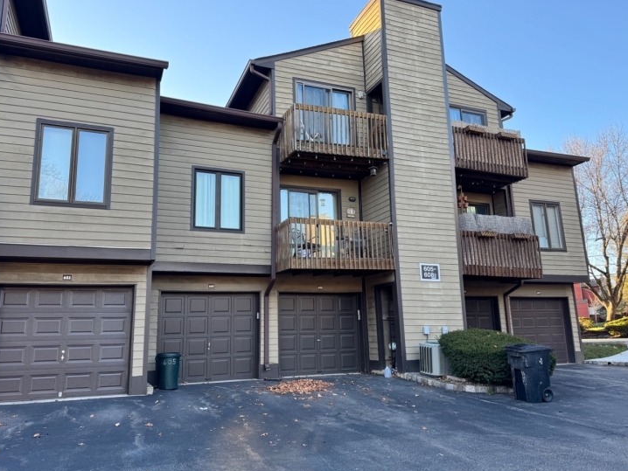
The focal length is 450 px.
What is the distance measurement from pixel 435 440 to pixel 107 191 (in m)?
7.14

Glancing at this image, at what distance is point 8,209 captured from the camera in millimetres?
7821

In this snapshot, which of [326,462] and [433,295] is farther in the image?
[433,295]

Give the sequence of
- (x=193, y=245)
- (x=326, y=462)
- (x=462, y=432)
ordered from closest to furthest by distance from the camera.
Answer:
(x=326, y=462)
(x=462, y=432)
(x=193, y=245)

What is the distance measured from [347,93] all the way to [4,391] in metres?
10.7

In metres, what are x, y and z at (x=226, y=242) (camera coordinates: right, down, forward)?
(-2.07, 0.17, 10.53)

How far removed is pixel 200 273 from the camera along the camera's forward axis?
10.4 metres

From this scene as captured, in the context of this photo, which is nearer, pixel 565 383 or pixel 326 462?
pixel 326 462

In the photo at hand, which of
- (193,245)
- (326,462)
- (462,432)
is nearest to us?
(326,462)

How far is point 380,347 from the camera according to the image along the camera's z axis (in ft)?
37.8

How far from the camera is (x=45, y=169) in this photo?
8.25m

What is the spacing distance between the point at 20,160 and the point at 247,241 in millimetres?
4901

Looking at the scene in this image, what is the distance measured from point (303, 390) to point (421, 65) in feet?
30.0

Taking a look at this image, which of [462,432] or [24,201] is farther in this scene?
[24,201]

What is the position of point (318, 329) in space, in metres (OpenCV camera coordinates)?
(0.12, 2.48, 11.73)

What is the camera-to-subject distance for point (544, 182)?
15009 mm

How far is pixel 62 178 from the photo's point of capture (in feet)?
27.4

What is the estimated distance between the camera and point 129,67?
8868 millimetres

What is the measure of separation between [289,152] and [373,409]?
20.0ft

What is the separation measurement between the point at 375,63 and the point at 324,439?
10.1 m

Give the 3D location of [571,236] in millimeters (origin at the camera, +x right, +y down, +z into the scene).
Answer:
(8386, 27, 14821)

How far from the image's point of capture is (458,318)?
11330mm

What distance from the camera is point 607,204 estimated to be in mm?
24970
